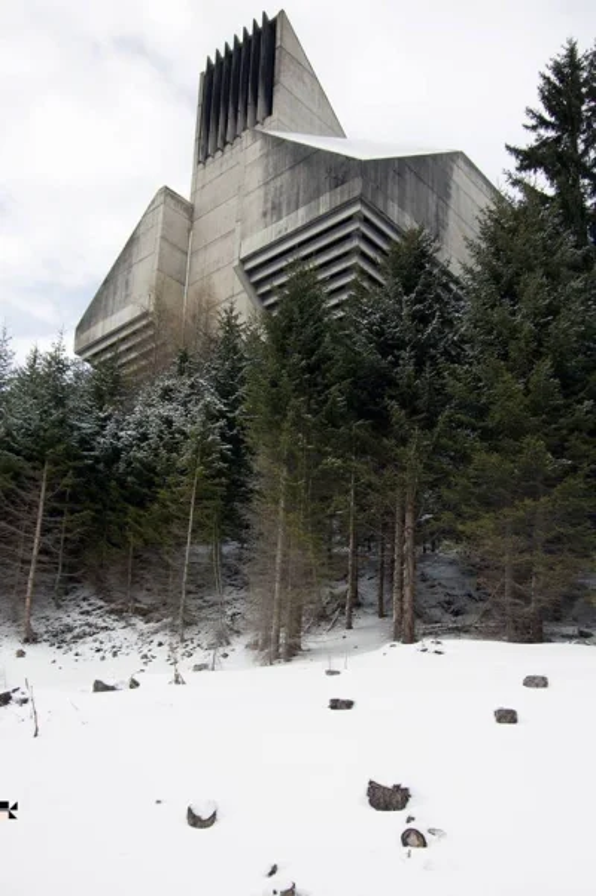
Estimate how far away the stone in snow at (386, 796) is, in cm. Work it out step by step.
Endpoints: (366, 793), (409, 800)
Actual size ≈ 34.9 cm
Apparent size = √((409 − 366)² + (800 − 793)²) = 44 px
Focal length ≈ 610 px
Depth = focal length × actual size ÷ apparent size = 610 × 34.9 ÷ 44 = 483.8 cm
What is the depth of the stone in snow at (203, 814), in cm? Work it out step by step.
Endpoints: (185, 815), (217, 815)
Actual size ≈ 25.0 cm
Apparent size = 217 − 185 = 32 px
Depth = focal length × actual size ÷ apparent size = 610 × 25.0 ÷ 32 = 476.6 cm
